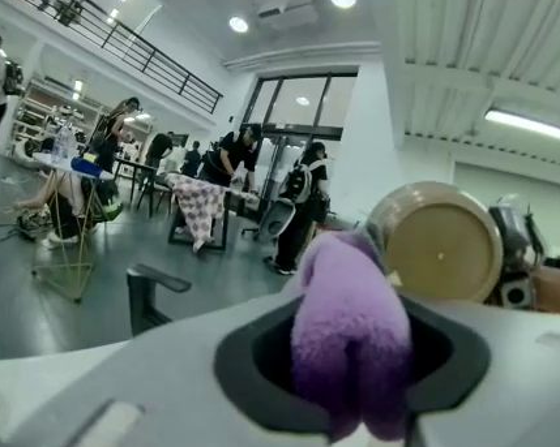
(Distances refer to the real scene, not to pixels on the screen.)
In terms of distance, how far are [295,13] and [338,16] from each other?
1.073 meters

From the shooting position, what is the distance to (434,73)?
4.310ft

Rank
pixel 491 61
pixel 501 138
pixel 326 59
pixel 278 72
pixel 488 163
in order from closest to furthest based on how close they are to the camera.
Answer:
pixel 491 61 → pixel 501 138 → pixel 488 163 → pixel 326 59 → pixel 278 72

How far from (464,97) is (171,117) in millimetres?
7222

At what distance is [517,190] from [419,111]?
2749 mm

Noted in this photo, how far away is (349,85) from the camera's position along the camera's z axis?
411.7cm

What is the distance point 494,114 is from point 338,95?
3.933 m

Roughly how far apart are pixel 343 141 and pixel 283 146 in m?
1.755

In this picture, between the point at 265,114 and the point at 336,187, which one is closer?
the point at 336,187

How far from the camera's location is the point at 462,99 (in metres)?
1.507

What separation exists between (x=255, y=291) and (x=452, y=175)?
3.865m

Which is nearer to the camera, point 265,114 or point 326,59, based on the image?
point 326,59

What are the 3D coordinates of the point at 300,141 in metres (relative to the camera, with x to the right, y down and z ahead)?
(0.466, -2.109, 4.809)

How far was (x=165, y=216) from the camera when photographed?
332.2 cm

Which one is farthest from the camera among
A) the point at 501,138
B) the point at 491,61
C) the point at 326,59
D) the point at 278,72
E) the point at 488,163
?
the point at 278,72

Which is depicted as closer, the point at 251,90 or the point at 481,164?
the point at 481,164

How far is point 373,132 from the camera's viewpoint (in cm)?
355.9

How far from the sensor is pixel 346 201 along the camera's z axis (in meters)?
3.913

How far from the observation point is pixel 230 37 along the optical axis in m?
4.804

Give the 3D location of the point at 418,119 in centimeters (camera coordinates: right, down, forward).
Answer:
(225.4, -175.4, 245.3)

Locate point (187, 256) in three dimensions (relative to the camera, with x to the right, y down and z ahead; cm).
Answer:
(-96.6, 34.7, 211.3)

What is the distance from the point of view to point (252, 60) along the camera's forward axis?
16.686 feet

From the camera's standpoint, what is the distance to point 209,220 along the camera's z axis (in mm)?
2012
